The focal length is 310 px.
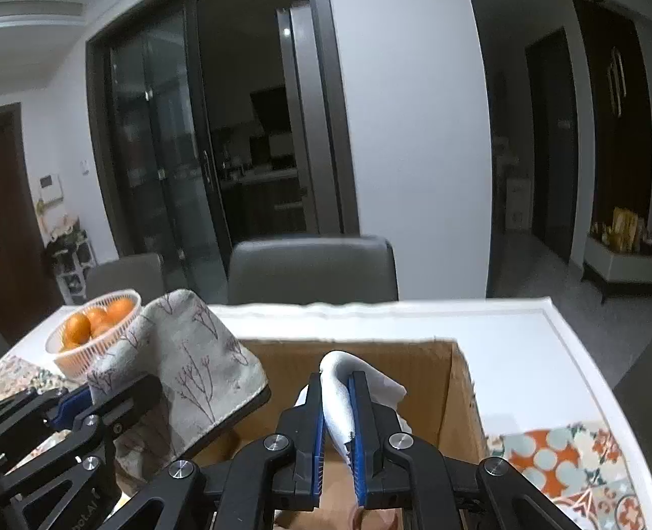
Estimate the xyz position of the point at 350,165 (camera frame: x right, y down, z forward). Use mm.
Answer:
(98, -416, 1254)

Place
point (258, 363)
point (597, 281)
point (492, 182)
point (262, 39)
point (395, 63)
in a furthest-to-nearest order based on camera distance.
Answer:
point (262, 39)
point (597, 281)
point (492, 182)
point (395, 63)
point (258, 363)

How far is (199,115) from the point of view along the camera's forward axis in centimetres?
136.8

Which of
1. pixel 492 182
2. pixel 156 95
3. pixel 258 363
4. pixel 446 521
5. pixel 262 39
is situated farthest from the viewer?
pixel 262 39

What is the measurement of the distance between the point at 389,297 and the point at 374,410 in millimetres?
484

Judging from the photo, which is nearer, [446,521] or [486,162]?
[446,521]

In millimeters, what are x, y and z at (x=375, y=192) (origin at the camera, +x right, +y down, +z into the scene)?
(202, -304, 1274)

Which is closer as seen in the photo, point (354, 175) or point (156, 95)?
point (354, 175)

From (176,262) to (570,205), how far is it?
3052 millimetres

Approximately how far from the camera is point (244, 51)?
288.2cm

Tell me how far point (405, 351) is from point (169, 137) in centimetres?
175.6

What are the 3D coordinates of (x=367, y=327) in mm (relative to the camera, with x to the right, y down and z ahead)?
(68, 101, 495)

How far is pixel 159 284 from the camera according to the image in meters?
0.717

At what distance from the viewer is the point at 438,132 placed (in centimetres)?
111.3

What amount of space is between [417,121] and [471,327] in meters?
0.960

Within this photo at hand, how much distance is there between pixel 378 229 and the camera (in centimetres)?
133.2

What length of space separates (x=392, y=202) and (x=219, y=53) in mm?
3199

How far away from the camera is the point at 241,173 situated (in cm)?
349.9

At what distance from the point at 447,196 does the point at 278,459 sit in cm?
129.6

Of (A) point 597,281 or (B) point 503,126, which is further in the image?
(B) point 503,126

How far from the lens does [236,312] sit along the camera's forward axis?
601mm

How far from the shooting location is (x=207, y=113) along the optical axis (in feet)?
4.552

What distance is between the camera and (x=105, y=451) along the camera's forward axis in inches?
3.28
